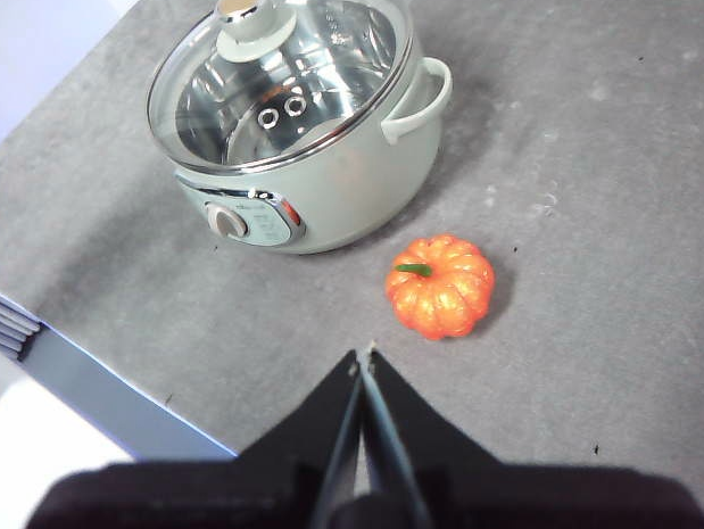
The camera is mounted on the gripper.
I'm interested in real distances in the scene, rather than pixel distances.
**Question:** Between the point at (631, 413) and the point at (367, 387), how far is it? Tell me briefly.
**Answer:** About 12.0 inches, straight-line.

**Question:** What's the camera depth reading for the point at (631, 413)? Tell me briefly.
**Answer:** 13.4 inches from the camera.

**Question:** Depth reading at the point at (694, 19)? Tell me briefly.
**Answer:** Maybe 19.3 inches.

**Question:** I'm wondering how far the point at (265, 149) is from the point at (694, 19). Tell me briefly.
**Answer:** Estimated: 17.4 inches.

**Question:** When you look at this photo, can you tell me which of the two, the point at (367, 387) or the point at (265, 149), is positioned farther away from the camera that took it? Tell me briefly.
**Answer:** the point at (265, 149)

**Question:** Depth of the point at (311, 440) from the viewer? Answer in a sentence.
**Answer:** The point at (311, 440) sits about 3.3 inches away.

**Question:** How far is the point at (473, 124) from where the picture was taken? Tell me briefly.
**Answer:** Maybe 20.2 inches.

